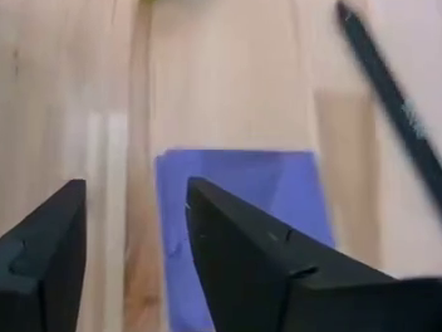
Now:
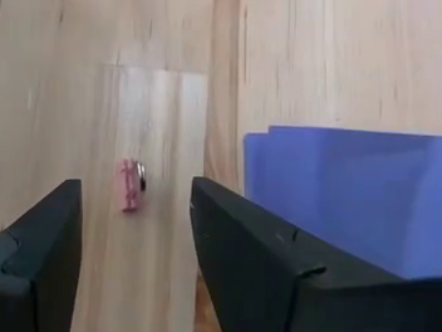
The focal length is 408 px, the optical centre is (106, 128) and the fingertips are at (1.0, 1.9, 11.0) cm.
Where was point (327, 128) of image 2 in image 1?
[209, 149]
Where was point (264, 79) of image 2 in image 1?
[168, 115]
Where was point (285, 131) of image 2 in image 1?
[181, 153]
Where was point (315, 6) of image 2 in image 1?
[203, 60]
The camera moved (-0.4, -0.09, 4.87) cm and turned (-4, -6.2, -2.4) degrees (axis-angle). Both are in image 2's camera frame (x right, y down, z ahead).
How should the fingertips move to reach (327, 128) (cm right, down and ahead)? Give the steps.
In image 1: (209, 149)
Lens distortion: small
Without the rotation = (209, 149) rotated by (4, 6.2, 2.4) degrees = (257, 126)
Parallax in x = 257 − 327 = -70 px
Pixels from centre = 257 − 106 = 151 px
Depth = (focal length × move right − pixels from centre × move ahead) ÷ parallax = (408 × (-0.4) − 151 × 4.87) ÷ (-70) = (-163.2 − 735.37) ÷ (-70) = -898.57 ÷ (-70) = 12.8 cm
Right of the camera = (x − centre x) × depth ÷ focal length = (327 − 106) × 12.8 ÷ 408 = 6.9 cm
Down from the camera = (y − centre y) × depth ÷ focal length = (128 − 128) × 12.8 ÷ 408 = 0.0 cm
Offset = (right, down, depth) − fingertips = (6.9, 0.0, 12.8) − (1.0, 1.9, 11.0) = (5.9, -1.9, 1.8) cm
Between the fingers? no
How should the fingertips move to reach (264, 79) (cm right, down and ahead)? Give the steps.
In image 1: (168, 115)
Lens distortion: small
Without the rotation = (168, 115) rotated by (4, 6.2, 2.4) degrees = (216, 89)
Parallax in x = 216 − 264 = -48 px
Pixels from centre = 216 − 106 = 110 px
Depth = (focal length × move right − pixels from centre × move ahead) ÷ parallax = (408 × (-0.4) − 110 × 4.87) ÷ (-48) = (-163.2 − 535.7) ÷ (-48) = -698.9 ÷ (-48) = 14.6 cm
Right of the camera = (x − centre x) × depth ÷ focal length = (264 − 106) × 14.6 ÷ 408 = 5.7 cm
Down from the camera = (y − centre y) × depth ÷ focal length = (79 − 128) × 14.6 ÷ 408 = -1.8 cm
Offset = (right, down, depth) − fingertips = (5.7, -1.8, 14.6) − (1.0, 1.9, 11.0) = (4.7, -3.7, 3.6) cm
Between the fingers? no
